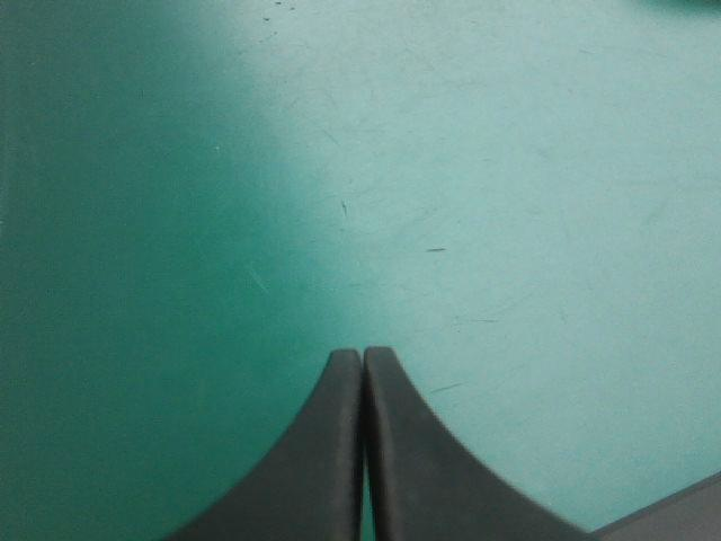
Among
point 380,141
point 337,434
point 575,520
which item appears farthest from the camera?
point 380,141

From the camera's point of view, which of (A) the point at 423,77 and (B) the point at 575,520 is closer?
(B) the point at 575,520

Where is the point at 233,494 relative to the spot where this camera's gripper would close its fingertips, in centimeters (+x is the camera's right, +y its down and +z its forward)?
(-1.6, -0.1, -5.1)

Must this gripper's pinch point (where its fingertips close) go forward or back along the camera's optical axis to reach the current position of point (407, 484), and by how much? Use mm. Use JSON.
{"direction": "back", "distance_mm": 51}

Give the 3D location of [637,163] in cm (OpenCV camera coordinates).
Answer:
(13.4, -3.8, 26.8)

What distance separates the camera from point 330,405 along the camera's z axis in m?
0.09

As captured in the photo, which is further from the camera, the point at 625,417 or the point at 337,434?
the point at 625,417

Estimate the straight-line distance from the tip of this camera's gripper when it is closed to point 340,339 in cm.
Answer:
13.2

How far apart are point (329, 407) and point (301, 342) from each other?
6.46 inches

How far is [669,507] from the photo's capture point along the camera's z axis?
8.23 inches

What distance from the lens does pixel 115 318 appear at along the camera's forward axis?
0.880ft

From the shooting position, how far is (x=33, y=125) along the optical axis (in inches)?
12.75

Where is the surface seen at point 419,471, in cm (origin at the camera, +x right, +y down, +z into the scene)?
(0.8, 2.9, 7.2)

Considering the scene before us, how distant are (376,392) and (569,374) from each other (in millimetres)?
165

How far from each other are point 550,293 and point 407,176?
89 mm

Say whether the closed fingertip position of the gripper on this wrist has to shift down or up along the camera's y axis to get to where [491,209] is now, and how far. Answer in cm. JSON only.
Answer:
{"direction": "up", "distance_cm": 4.8}

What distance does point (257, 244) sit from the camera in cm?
27.6

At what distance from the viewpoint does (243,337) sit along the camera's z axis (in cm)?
25.7

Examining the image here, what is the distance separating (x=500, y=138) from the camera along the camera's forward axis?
0.28 meters

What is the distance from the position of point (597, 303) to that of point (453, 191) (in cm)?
8.3

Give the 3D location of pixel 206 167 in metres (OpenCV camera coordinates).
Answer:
(-0.080, -0.040, 0.298)

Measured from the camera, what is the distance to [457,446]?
0.259 ft

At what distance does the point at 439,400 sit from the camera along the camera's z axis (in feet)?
0.77

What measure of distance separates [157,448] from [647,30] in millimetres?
317

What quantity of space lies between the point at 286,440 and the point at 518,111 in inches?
9.69

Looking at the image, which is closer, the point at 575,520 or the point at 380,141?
the point at 575,520

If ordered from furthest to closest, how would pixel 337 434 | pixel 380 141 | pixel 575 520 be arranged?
pixel 380 141
pixel 575 520
pixel 337 434
